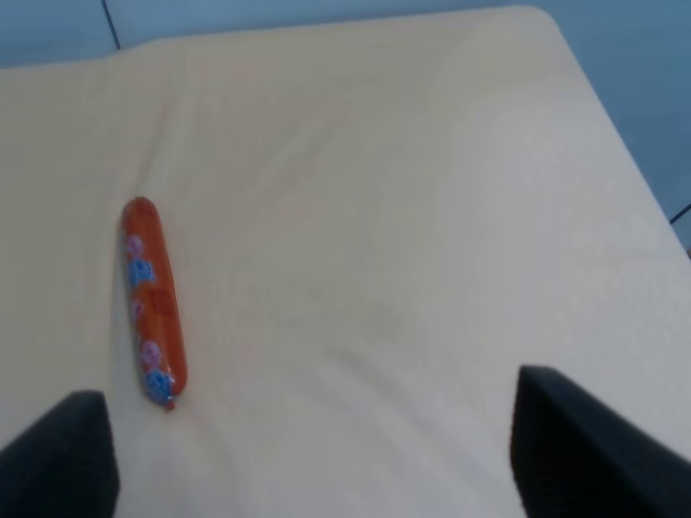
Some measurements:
Under 60 centimetres from the camera, the spot at (152,373)? True or false?
true
Under 79 centimetres from the camera, the spot at (518,305)? True or false?
true
Under 40 centimetres from the camera, the spot at (190,49)? True or false?
false
Under 60 centimetres from the camera, the spot at (19,421)? True or false?
true
Under 81 centimetres from the camera, the spot at (651,335)? True or false?
true
Under 43 centimetres from the camera, the spot at (332,130)? True or false?
false
Range to the spot at (68,344)?
43.2 centimetres or so.
